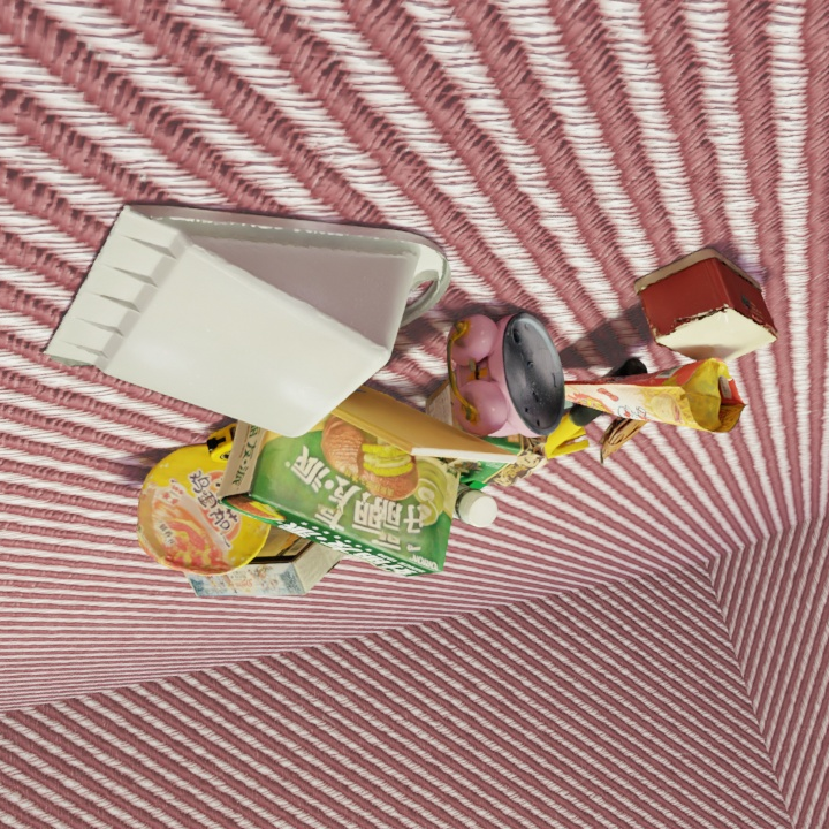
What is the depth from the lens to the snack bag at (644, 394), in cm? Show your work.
Edge pixels: (566, 382), (743, 409)
Real size across the line of sight ≈ 18.9 cm
Size in the image = √((743 - 566)² + (409 - 382)²) = 179 px
Focal length ≈ 1060 px
Distance from the camera = focal length × real size / size in the image = 1060 × 18.9 / 179 = 111.9 cm
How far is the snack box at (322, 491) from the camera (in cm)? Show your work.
Edge pixels: (229, 453), (450, 528)
Real size across the line of sight ≈ 22.8 cm
Size in the image = √((450 - 229)² + (528 - 453)²) = 233 px
Distance from the camera = focal length × real size / size in the image = 1060 × 22.8 / 233 = 103.7 cm
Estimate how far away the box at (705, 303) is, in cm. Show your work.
Edge pixels: (650, 330), (759, 286)
Real size across the line of sight ≈ 11.5 cm
Size in the image = √((759 - 650)² + (330 - 286)²) = 118 px
Distance from the camera = focal length × real size / size in the image = 1060 × 11.5 / 118 = 103.3 cm
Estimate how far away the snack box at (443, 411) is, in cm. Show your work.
Edge pixels: (428, 398), (544, 464)
Real size across the line of sight ≈ 14.4 cm
Size in the image = √((544 - 428)² + (464 - 398)²) = 133 px
Distance from the camera = focal length × real size / size in the image = 1060 × 14.4 / 133 = 114.8 cm
